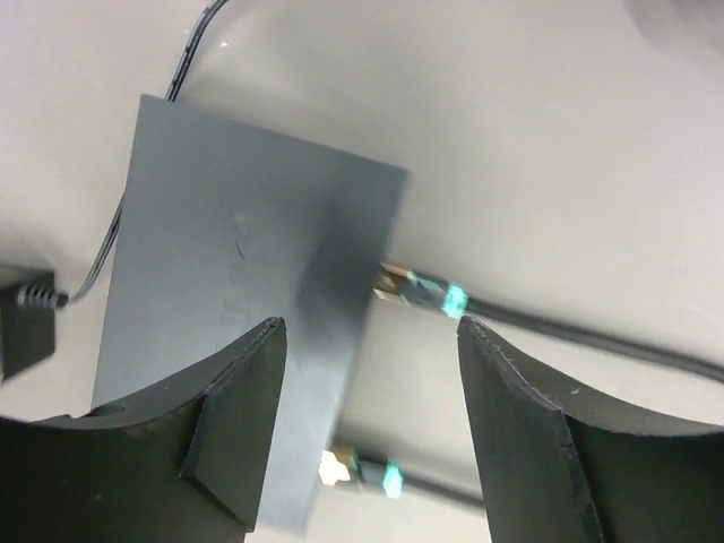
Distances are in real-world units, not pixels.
> How far is the spot at (x=431, y=69) away from the spot at (x=75, y=80)?
About 145 mm apart.
> camera to the spot at (x=560, y=432) distance pls
About 68 mm from the camera.
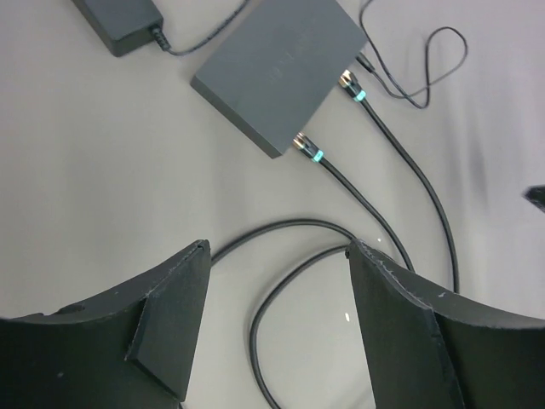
> How far is the spot at (x=296, y=185) away from the spot at (x=438, y=85)?
About 235 mm apart.
> camera to the spot at (x=438, y=85) distance pls
About 409 mm from the camera.
